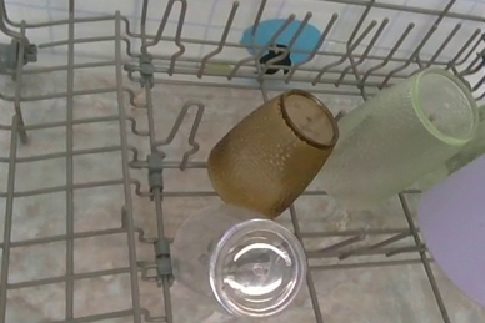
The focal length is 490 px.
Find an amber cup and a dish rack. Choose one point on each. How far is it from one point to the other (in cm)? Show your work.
Amber cup: at (270, 156), depth ≈ 32.3 cm
Dish rack: at (59, 136), depth ≈ 41.6 cm
Difference in the image plane ≈ 17.8 cm
Depth difference = 41.6 − 32.3 = 9.3 cm
Straight-line distance = √(difference in the image plane² + depth difference²) = √(17.8² + 9.3²) = 20.1 cm
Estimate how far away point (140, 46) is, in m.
0.49
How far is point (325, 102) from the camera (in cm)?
52.9
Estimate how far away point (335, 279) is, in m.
0.42
